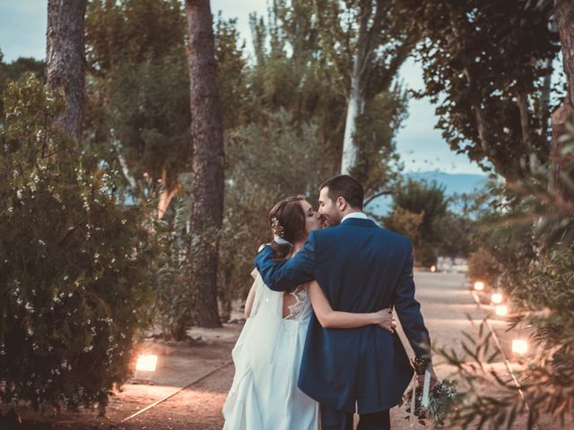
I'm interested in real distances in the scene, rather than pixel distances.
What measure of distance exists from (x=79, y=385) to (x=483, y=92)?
453 inches

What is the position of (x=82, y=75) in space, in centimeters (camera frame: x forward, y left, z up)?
(1003, 247, 168)

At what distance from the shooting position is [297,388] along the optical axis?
481cm

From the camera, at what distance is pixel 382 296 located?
4.27 m

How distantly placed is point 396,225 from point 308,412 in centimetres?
4733

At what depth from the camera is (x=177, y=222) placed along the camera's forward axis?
43.3ft

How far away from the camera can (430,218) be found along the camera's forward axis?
193 feet

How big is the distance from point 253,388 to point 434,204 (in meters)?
54.9

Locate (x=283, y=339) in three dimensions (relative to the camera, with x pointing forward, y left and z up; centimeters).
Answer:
(493, 2, -74)

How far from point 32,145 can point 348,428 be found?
3599 millimetres

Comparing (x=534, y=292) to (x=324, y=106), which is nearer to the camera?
(x=534, y=292)

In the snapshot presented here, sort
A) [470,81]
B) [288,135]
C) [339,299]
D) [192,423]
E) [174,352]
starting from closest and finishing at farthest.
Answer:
[339,299] → [192,423] → [174,352] → [470,81] → [288,135]

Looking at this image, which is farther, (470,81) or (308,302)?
(470,81)

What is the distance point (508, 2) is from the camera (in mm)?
14898

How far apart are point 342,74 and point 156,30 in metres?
7.93

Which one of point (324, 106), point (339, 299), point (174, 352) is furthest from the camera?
point (324, 106)

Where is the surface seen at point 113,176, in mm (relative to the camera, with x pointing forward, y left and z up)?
(6547, 1368, 300)

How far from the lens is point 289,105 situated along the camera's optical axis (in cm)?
4062

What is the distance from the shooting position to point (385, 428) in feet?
14.1

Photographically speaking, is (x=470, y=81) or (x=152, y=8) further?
(x=152, y=8)

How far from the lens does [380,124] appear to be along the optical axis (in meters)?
35.8

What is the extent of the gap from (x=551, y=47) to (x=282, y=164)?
14.6m

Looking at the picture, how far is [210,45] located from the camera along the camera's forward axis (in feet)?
52.6
